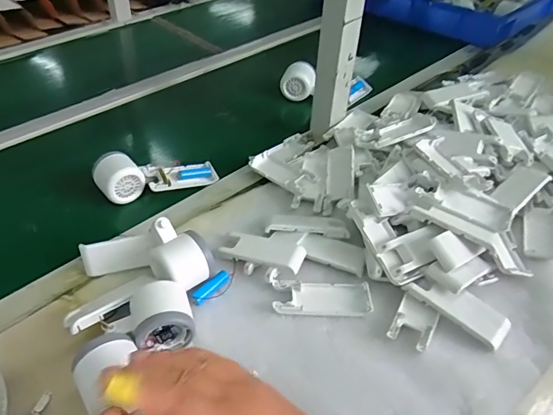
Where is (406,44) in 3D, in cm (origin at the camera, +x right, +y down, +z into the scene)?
(30.2, -38.3, 108.3)

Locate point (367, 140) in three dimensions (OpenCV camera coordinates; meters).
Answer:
(0.125, -0.094, 0.642)

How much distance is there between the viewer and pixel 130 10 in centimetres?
102.4

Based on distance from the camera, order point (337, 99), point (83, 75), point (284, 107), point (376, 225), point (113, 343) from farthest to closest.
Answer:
point (83, 75) > point (284, 107) > point (337, 99) > point (376, 225) > point (113, 343)

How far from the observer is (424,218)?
20.63 inches

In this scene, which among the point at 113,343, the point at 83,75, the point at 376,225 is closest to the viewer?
the point at 113,343

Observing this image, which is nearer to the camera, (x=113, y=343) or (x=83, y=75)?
(x=113, y=343)

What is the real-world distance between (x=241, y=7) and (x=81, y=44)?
499mm

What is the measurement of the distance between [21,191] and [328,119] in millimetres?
464

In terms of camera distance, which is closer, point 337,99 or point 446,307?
point 446,307

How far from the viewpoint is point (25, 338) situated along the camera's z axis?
44.0cm

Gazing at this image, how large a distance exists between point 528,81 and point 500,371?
55.0 centimetres

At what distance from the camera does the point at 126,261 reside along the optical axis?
1.616 ft

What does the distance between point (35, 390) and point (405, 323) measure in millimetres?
370

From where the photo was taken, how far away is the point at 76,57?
1.001 metres

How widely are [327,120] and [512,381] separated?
42.3cm

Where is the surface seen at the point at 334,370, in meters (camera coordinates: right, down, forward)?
(0.055, 0.159, 0.447)

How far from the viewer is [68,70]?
100.2 cm

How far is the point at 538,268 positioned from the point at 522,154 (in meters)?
0.182

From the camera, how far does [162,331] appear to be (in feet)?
1.376

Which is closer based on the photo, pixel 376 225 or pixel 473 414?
pixel 473 414

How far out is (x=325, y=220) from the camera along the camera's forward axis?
0.571 m

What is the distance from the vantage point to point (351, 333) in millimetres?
474
